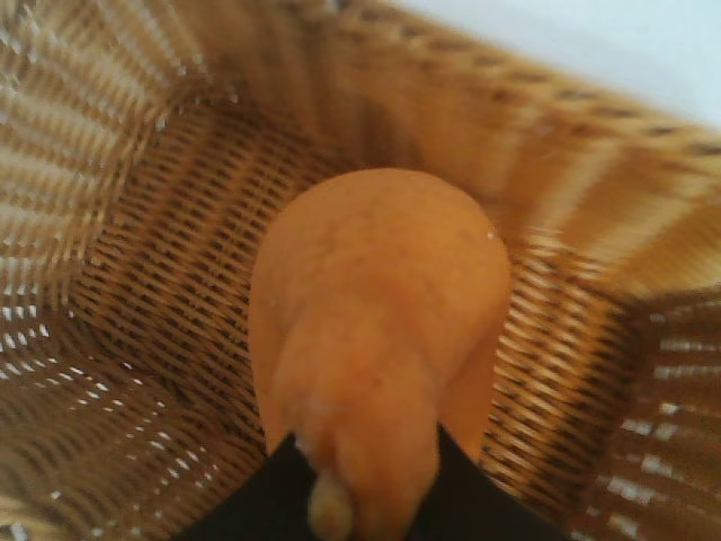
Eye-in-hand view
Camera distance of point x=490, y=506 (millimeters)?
72 millimeters.

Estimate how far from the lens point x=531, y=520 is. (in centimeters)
7.0 centimeters.

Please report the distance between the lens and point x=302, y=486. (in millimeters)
75 millimeters.

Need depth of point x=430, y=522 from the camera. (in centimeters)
6.9 centimeters.

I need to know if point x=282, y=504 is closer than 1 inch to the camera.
Nope.

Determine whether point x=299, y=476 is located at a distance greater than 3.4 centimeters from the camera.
Yep.

